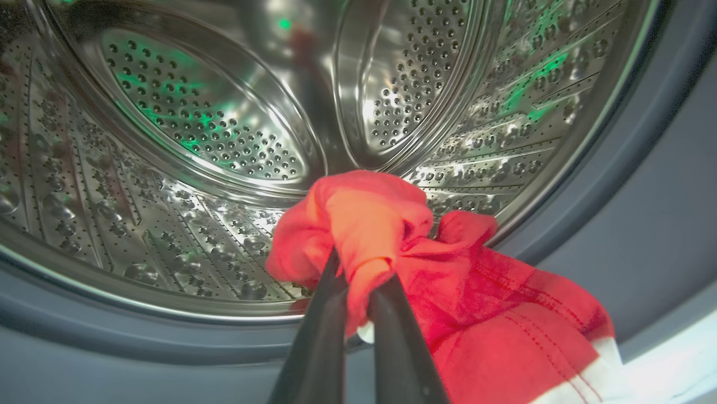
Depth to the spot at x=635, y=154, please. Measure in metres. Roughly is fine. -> about 0.21 m
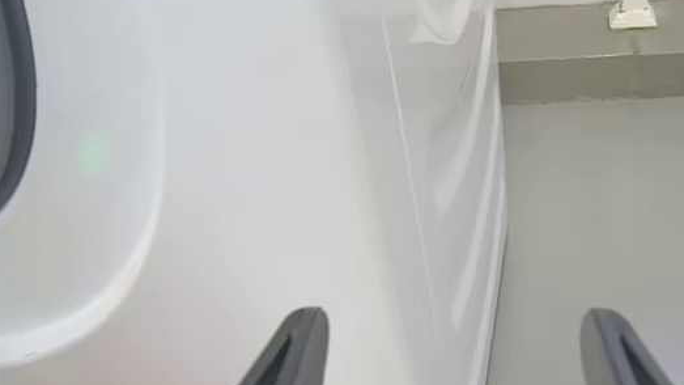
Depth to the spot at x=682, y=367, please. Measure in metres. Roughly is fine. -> about 0.52 m
